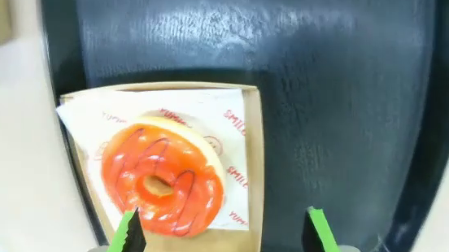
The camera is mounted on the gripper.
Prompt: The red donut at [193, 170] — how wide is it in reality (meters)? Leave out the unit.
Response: 0.088

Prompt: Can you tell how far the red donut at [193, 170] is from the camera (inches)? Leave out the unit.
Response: 7.3

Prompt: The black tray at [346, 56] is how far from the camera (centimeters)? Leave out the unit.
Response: 17.2

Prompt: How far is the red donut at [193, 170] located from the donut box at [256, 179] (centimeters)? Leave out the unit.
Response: 4.1

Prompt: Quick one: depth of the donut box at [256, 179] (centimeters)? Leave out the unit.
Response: 18.6

